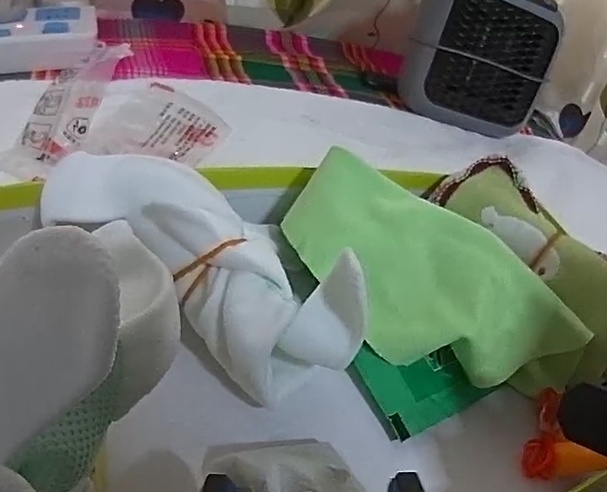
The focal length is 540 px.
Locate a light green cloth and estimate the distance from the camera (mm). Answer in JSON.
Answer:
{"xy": [424, 272], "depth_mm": 181}

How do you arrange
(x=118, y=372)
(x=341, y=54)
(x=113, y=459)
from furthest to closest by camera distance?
(x=341, y=54) → (x=113, y=459) → (x=118, y=372)

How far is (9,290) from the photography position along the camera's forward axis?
69 millimetres

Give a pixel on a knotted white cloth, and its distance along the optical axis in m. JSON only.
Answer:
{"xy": [223, 272], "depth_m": 0.154}

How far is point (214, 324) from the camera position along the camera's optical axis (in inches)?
5.91

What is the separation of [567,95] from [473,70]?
0.243m

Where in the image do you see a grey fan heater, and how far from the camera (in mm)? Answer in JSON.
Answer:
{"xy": [486, 44], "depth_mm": 374}

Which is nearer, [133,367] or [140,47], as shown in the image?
[133,367]

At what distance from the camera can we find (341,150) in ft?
0.646

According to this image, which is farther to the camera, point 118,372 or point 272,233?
point 272,233

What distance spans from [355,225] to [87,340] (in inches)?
5.10

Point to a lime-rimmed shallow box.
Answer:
[187,488]

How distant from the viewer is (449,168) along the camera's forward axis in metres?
0.343

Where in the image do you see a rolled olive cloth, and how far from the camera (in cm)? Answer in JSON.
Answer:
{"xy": [562, 272], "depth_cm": 20.3}

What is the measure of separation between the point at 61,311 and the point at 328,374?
0.125 metres

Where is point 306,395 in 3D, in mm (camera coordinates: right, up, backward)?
(1, -49, -172)

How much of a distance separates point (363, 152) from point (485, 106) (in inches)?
5.61

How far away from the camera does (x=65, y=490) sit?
0.294 ft

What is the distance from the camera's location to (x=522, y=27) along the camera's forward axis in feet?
1.192

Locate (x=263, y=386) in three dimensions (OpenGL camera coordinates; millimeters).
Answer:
(-12, -41, -154)

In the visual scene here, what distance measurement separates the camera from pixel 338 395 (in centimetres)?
17.5

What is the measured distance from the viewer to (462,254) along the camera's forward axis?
0.181 m
